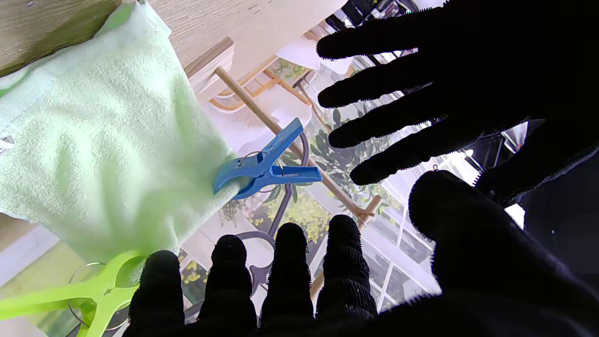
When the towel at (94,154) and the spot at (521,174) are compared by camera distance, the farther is the towel at (94,154).
